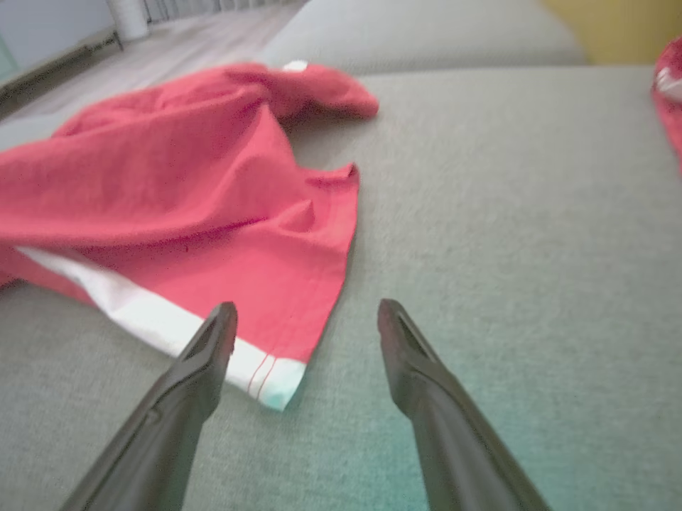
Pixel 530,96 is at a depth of thirty-one centimetres.
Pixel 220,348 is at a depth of nine centimetres.
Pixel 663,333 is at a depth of fifteen centimetres.
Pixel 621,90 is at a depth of thirty-one centimetres.
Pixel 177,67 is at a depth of two hundred five centimetres.
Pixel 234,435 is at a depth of thirteen centimetres.
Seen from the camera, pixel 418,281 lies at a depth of seventeen centimetres.
